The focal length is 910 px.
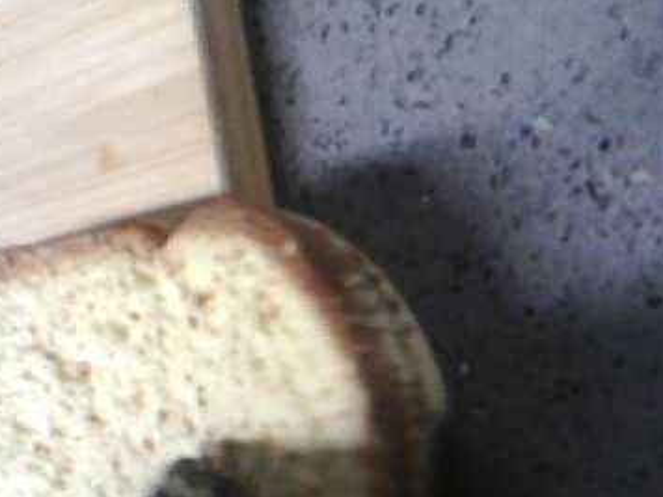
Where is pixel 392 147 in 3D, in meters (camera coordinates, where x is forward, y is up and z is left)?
(0.154, 0.017, -0.010)

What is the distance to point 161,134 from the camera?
15.6 cm

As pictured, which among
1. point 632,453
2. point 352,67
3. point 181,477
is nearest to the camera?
point 181,477

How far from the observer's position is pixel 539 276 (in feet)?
0.467

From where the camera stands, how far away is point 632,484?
0.135m

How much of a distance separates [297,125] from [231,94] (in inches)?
0.54

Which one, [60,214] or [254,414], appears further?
[60,214]

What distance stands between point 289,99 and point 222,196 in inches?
0.99

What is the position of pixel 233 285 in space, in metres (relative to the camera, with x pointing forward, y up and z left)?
(0.119, -0.005, 0.013)

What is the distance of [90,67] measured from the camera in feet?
0.534

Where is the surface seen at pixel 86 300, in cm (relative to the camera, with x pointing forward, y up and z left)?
(14.1, -0.8, 3.8)

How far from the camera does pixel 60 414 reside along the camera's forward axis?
0.473 feet

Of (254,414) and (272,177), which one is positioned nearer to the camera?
(254,414)

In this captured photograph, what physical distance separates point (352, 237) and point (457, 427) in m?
0.036

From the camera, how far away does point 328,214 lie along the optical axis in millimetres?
159

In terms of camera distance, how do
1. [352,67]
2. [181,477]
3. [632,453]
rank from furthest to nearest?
[352,67]
[632,453]
[181,477]

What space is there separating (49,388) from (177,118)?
4.9cm

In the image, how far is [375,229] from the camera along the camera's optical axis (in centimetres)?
15.5

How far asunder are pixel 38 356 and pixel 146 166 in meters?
0.037

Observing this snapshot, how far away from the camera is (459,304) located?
0.486ft

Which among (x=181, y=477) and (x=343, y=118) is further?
(x=343, y=118)

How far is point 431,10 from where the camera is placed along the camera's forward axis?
15.2 centimetres

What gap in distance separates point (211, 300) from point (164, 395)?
2.0 centimetres
